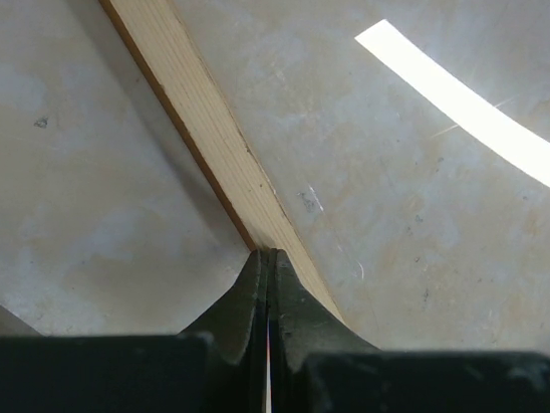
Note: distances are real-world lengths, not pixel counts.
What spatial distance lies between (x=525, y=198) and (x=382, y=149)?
92 millimetres

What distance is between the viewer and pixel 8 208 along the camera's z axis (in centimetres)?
13.5

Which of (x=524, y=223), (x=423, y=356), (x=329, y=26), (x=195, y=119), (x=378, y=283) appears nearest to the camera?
(x=423, y=356)

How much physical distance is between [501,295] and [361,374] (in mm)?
228

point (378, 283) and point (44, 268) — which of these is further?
point (378, 283)

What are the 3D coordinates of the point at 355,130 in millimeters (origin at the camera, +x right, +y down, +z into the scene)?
(33, -31, 177)

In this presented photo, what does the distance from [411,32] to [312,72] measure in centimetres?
4.9

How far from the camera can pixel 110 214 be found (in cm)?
14.7

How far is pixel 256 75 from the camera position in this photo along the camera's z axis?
157 mm

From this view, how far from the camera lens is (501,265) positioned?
223 millimetres

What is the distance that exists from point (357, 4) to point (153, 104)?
8.8 cm

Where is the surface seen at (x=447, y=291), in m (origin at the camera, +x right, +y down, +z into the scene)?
(0.084, 0.042, 0.212)

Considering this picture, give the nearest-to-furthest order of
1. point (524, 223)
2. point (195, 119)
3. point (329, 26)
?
1. point (195, 119)
2. point (329, 26)
3. point (524, 223)

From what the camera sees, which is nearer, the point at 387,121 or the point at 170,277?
the point at 170,277

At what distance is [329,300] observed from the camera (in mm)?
184

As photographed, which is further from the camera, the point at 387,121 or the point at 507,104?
the point at 507,104

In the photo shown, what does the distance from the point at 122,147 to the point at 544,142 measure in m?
0.201

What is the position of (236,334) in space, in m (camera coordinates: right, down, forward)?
(-0.007, 0.023, 0.079)

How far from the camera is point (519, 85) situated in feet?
0.673

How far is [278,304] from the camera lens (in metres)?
0.096

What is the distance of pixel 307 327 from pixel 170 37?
9.9 centimetres

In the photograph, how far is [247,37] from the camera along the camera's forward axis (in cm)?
15.3

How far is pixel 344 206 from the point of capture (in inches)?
7.13
